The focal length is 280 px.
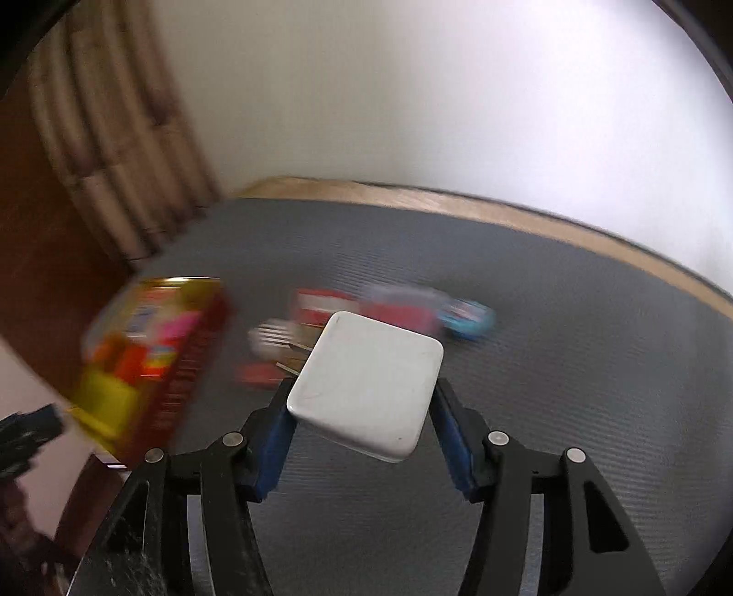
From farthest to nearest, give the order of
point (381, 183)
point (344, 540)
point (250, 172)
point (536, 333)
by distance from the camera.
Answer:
point (250, 172) → point (381, 183) → point (536, 333) → point (344, 540)

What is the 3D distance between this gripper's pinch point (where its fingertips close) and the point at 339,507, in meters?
0.113

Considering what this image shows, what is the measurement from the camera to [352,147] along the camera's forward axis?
1.524 ft

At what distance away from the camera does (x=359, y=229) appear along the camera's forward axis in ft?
1.311

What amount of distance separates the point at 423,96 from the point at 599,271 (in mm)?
354

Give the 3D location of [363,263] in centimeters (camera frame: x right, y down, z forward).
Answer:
(-0.2, -6.1, 34.5)

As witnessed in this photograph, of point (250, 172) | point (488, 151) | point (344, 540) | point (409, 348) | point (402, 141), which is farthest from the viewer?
point (250, 172)

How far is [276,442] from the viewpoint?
79 mm

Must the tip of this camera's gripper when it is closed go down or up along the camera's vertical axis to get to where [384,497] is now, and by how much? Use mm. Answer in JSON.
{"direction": "down", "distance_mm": 95}

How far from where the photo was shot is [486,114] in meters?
0.303

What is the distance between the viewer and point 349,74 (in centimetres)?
35.0

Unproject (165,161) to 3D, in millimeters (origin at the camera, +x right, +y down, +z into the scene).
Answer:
(-625, -473, 621)

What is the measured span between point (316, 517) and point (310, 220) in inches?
16.53

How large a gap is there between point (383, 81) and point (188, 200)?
2.380 ft

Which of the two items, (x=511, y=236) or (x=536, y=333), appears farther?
(x=511, y=236)

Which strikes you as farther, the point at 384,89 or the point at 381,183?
the point at 381,183

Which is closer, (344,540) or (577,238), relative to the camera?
(344,540)

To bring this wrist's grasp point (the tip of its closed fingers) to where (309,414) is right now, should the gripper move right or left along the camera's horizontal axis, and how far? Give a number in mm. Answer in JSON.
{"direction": "left", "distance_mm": 20}

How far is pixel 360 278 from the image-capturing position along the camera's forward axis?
0.328m

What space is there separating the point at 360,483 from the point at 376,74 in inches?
20.80

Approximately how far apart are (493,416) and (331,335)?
0.158 meters

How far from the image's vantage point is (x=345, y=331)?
0.371 feet

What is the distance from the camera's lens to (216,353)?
0.285 m

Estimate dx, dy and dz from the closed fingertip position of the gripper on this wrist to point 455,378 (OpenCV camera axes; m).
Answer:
(0.074, 0.018, 0.095)

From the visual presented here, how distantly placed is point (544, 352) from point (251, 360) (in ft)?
0.940

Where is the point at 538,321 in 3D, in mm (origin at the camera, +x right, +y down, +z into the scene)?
(172, 8, 244)

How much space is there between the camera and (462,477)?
66 mm
